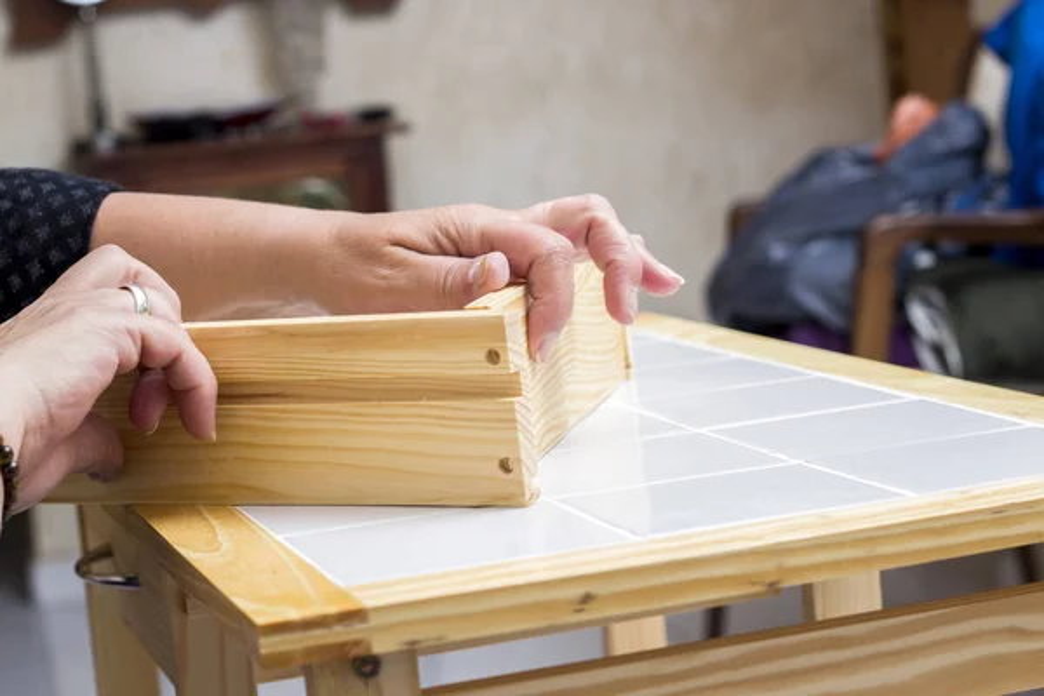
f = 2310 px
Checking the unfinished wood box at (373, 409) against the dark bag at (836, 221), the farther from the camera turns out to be the dark bag.
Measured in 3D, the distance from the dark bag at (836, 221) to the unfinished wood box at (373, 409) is 6 feet.
